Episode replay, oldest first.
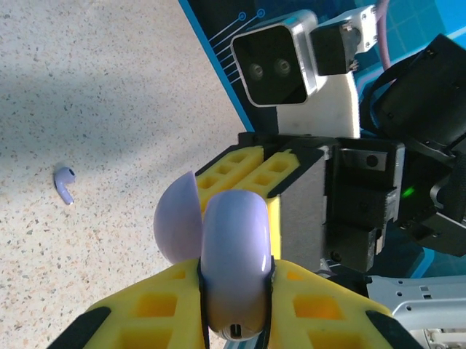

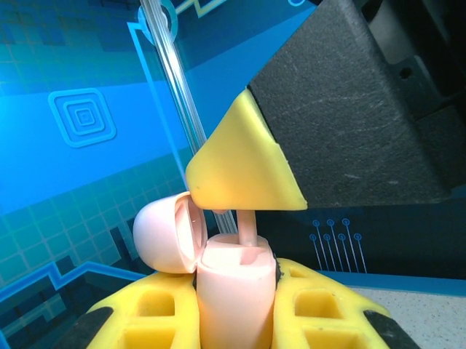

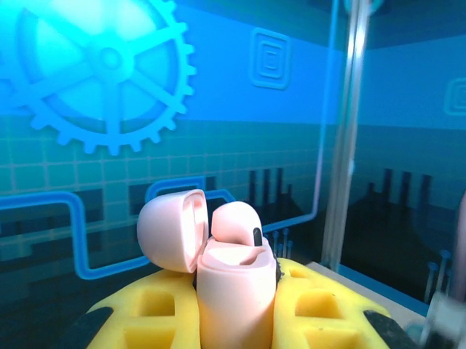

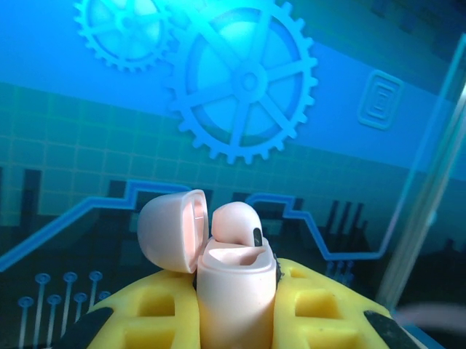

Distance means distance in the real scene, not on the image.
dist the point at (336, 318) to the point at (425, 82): 77.9 cm.
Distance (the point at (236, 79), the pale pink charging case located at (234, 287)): 44.9 cm.
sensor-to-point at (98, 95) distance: 39.5 cm.
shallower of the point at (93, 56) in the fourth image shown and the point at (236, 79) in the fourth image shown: The point at (93, 56) in the fourth image shown.
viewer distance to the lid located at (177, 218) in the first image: 10.9 cm.
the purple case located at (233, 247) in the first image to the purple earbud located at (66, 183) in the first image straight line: 22.8 cm.
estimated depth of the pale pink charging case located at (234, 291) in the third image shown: 6.4 cm.
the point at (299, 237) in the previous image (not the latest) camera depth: 77.5 cm.
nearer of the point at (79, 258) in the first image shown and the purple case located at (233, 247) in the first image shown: The purple case located at (233, 247) in the first image shown.
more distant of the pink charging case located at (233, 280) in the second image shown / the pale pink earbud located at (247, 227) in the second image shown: The pale pink earbud.
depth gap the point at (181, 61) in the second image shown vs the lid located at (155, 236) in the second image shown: 69.7 cm.
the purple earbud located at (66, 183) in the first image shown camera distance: 24.7 cm.
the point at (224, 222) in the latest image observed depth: 9.0 cm.
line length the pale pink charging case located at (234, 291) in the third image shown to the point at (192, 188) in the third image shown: 49.0 cm.
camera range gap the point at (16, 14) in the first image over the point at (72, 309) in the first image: 5.6 cm.
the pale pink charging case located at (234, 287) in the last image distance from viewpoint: 6.3 cm.
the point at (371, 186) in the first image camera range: 14.4 cm.
